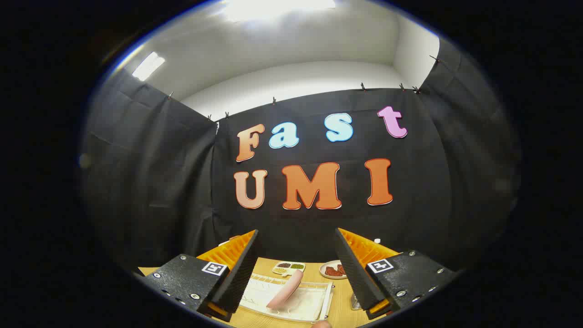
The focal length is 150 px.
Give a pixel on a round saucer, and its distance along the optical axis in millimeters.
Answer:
[322, 271], 549 millimeters

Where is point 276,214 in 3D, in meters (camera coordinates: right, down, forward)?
(-0.122, 0.320, 0.884)

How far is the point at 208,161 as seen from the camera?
1.135 metres

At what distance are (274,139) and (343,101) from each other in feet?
1.982

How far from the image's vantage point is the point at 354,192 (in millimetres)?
776

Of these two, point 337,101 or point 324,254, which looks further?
point 337,101

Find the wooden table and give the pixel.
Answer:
(340,305)

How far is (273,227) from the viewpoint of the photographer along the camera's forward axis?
0.865 metres

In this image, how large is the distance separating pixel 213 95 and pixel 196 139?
129.2 cm

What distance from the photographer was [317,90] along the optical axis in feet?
4.003

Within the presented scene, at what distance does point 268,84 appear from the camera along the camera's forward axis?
1.443 meters

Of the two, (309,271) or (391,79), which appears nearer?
(309,271)

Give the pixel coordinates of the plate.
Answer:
[285, 289]

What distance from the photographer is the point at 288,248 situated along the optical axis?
79.8 centimetres

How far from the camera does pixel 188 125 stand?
98.1 cm

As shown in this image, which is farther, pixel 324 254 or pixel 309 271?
pixel 324 254

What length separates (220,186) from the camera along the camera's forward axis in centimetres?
108.5

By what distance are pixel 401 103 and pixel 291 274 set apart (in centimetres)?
141.5

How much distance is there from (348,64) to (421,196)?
5.676ft

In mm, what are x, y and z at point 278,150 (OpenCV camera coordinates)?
(-121, -151, 1000)
